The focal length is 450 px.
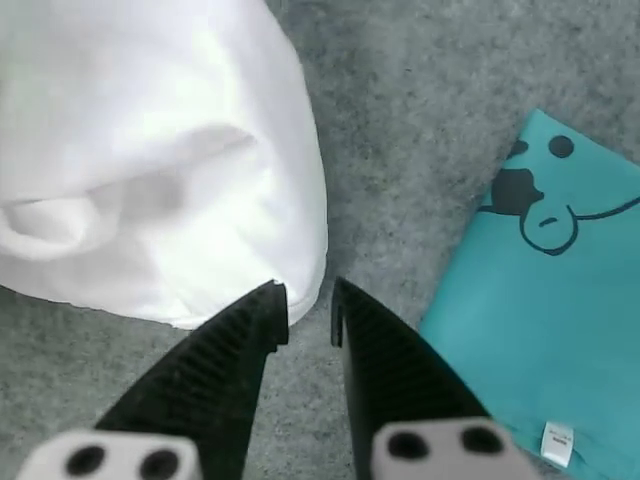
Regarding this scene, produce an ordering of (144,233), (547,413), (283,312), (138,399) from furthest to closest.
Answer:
(547,413)
(144,233)
(283,312)
(138,399)

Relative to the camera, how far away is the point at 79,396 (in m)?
0.230

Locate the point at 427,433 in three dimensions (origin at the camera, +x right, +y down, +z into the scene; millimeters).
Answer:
(19, 34, 78)

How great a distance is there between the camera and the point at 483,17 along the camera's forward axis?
19.6 cm

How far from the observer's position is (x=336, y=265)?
221 mm

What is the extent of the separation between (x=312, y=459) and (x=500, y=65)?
0.222m

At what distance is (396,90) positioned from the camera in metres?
0.201

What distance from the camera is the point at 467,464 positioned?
2.80 inches

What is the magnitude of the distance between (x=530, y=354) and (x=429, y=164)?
0.329ft

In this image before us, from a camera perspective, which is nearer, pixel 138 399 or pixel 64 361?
pixel 138 399

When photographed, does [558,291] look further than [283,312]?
Yes

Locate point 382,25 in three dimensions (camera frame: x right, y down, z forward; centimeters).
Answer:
(2.9, -8.9, 19.4)

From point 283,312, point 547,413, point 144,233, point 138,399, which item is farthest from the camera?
point 547,413

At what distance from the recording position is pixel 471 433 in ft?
0.257

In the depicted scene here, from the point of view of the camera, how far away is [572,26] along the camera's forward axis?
0.200m

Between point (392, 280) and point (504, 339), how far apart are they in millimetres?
57

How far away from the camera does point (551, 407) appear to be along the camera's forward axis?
0.726ft

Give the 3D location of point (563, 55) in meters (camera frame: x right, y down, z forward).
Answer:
(0.111, -0.080, 0.203)

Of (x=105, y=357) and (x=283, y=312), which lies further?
(x=105, y=357)

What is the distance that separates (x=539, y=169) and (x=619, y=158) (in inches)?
1.49

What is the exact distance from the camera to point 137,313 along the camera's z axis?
8.08 inches

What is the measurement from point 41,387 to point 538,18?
11.45 inches
